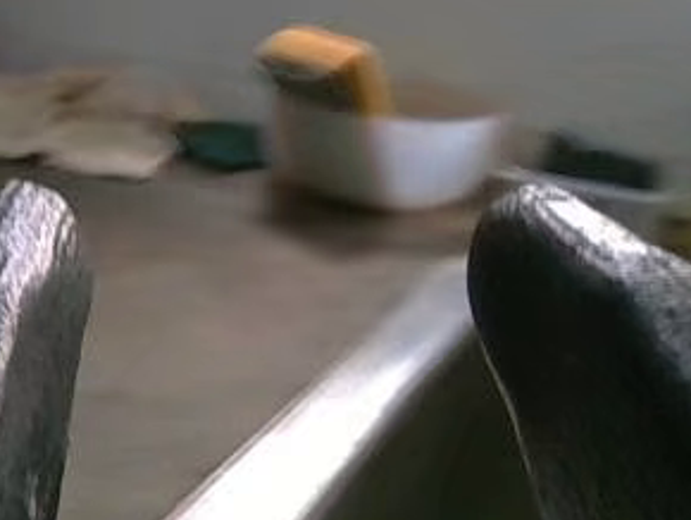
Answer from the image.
- Need depth of the spot at (179, 335) from the camera. In centimetres, please. No need to be exact. Answer in a sentence.
- It's about 36 centimetres away.
- how far between the spot at (284, 301) and the spot at (29, 196)
In centimetres, please. No need to be exact. Tell me briefly.
- 31 centimetres or so.
- depth check: the spot at (3, 416) beyond the spot at (29, 196)?
- nope
- So which is further, the spot at (284, 301) or the spot at (570, 234)? Answer in a sentence.
- My answer is the spot at (284, 301).
- Which is at less depth: the spot at (182, 449) or the spot at (520, 165)? Answer in a sentence.
- It looks like the spot at (182, 449) is nearer.
